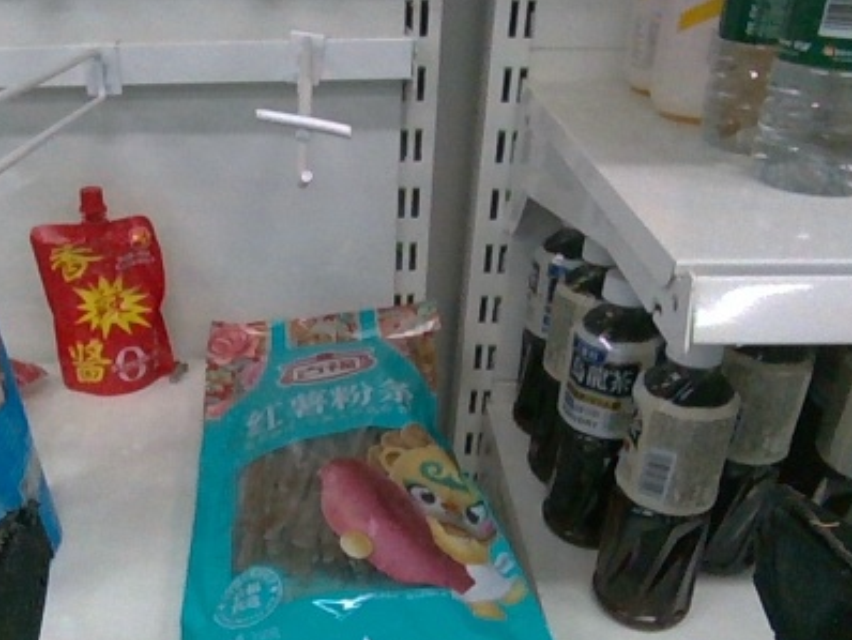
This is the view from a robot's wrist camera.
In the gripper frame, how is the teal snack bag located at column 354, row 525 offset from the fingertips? 14 mm to the right, 282 mm down, 312 mm forward
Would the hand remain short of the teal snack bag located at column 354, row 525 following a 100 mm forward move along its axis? yes
